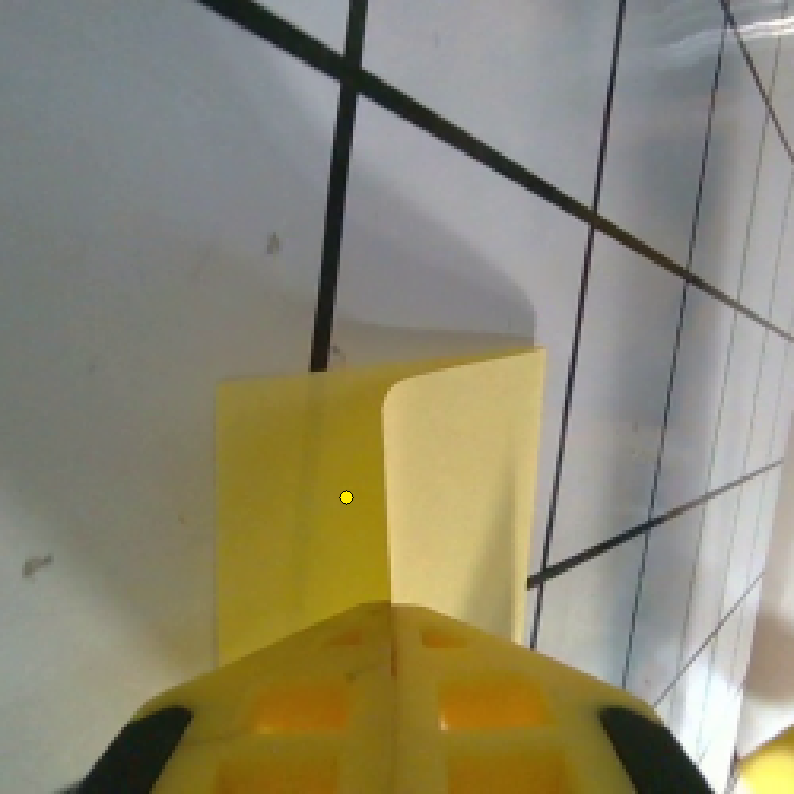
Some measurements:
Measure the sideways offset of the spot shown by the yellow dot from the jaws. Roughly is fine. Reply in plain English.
I'd say 6 mm left.

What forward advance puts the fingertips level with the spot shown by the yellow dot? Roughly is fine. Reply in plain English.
Still 19 mm.

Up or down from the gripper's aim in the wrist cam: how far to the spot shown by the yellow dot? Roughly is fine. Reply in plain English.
That's 12 mm up, gripper frame.

